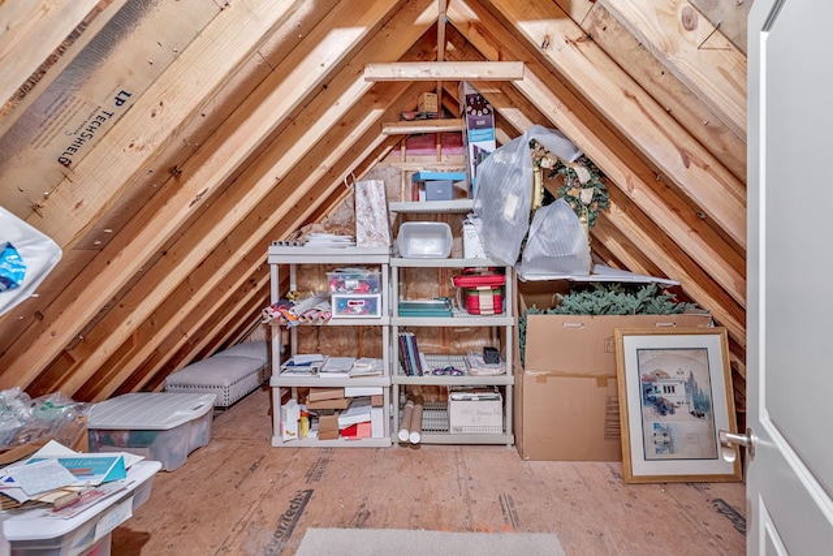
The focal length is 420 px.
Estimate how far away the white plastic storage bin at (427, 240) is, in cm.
278.1
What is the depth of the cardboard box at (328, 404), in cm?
267.2
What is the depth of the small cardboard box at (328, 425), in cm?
268.6
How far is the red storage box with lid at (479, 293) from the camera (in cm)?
267.6
